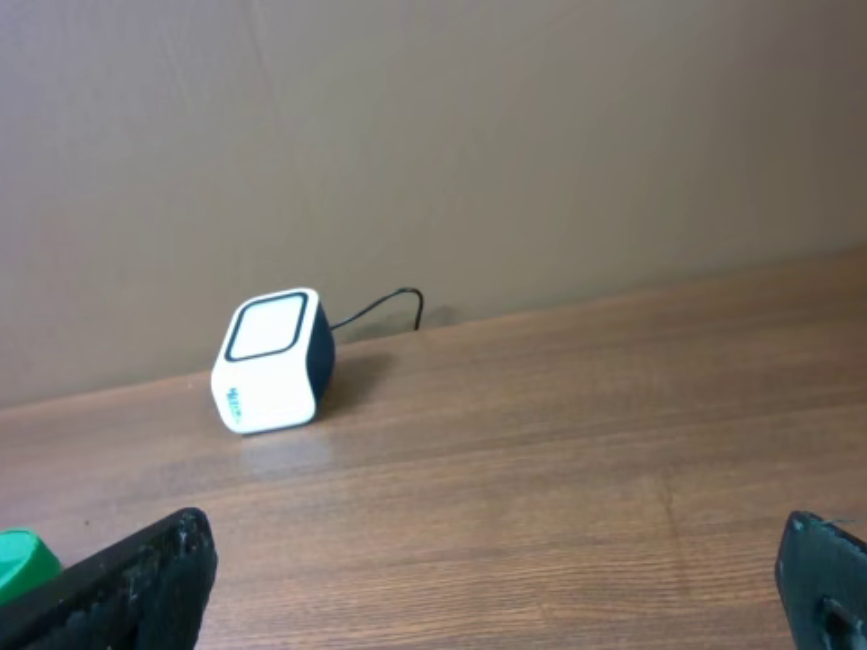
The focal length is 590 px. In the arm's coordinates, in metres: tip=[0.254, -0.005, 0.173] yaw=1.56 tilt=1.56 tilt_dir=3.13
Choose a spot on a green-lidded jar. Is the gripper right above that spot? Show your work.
Green-lidded jar: pixel (6, 566)
Going straight down, the gripper lands: below the image
Gap right in the image ~ -0.274 m
Gap up in the image ~ 0.138 m
Image right, in the arm's axes = (cos(yaw), sin(yaw)) = (cos(1.56), sin(1.56)) = (0.011, 1.000)
Image up, in the arm's axes = (-sin(yaw), cos(yaw)) = (-1.000, 0.011)
Move = gap right * image right + gap up * image up = -0.274 * (0.011, 1.000) + 0.138 * (-1.000, 0.011) = (-0.141, -0.272) m
New position = tip + move = (0.254, -0.005) + (-0.141, -0.272) = (0.113, -0.277) m
Distance to move = sqrt((-0.141)**2 + (-0.272)**2) = 0.306 m
Lined up (within 0.02 m)? 0.306 >= 0.02, so no
